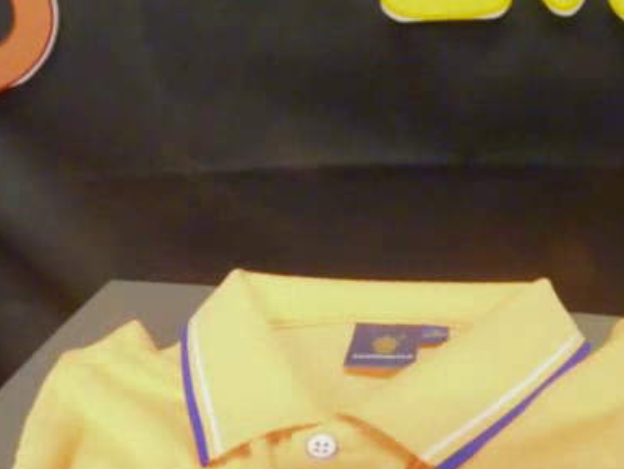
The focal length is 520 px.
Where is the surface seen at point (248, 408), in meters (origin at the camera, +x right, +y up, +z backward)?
(-0.022, -0.066, -0.166)

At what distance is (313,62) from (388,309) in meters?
0.36

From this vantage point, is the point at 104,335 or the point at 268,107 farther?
the point at 268,107

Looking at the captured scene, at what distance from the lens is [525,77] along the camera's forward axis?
45.4 cm

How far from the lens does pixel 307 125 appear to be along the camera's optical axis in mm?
531

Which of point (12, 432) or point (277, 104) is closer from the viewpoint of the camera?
point (12, 432)

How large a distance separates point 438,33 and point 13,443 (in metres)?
0.48

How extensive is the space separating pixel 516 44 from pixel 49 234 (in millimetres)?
634

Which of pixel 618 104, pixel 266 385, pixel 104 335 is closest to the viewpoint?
pixel 266 385

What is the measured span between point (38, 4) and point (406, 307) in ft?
1.84

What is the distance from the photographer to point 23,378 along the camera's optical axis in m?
0.23

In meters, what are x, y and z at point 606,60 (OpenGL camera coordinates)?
(0.276, 0.210, -0.422)

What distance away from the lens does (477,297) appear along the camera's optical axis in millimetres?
216

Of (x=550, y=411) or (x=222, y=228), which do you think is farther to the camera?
(x=222, y=228)

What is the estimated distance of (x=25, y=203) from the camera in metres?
0.65

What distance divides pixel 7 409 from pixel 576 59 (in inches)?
21.26

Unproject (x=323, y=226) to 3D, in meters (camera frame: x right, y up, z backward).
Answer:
(0.013, 0.011, -0.603)

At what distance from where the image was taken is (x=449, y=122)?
0.50m

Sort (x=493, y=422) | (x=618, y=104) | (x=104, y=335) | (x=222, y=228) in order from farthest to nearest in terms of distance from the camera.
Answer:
(x=222, y=228) > (x=618, y=104) > (x=104, y=335) > (x=493, y=422)

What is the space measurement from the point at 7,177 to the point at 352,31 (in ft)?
1.61

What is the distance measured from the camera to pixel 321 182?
57.0cm

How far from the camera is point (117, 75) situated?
52.5cm

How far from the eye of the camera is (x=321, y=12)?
0.45 meters
